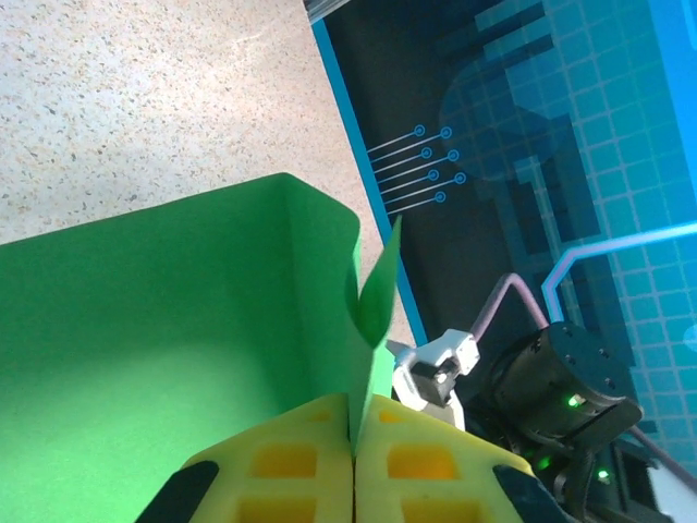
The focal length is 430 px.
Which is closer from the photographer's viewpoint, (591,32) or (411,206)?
(591,32)

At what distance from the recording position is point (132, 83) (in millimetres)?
343

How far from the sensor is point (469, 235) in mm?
683

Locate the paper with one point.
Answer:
(163,327)

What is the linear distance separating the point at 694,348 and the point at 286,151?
0.604 meters

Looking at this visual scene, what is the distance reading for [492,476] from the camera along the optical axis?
0.194 feet

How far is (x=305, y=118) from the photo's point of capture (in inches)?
22.10

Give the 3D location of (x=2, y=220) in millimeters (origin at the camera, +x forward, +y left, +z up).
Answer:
(246, 203, 24)

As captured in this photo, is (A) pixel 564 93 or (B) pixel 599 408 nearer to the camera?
(B) pixel 599 408

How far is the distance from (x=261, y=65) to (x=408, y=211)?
0.335 meters

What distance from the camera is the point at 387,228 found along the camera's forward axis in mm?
728

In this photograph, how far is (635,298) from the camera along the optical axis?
59.2 centimetres

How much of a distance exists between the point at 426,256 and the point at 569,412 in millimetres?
488

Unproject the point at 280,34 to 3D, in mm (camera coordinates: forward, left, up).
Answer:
(556, 90, 299)

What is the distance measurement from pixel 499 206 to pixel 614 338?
10.08 inches

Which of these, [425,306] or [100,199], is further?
[425,306]

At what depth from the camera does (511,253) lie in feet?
2.162

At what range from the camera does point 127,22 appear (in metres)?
0.353
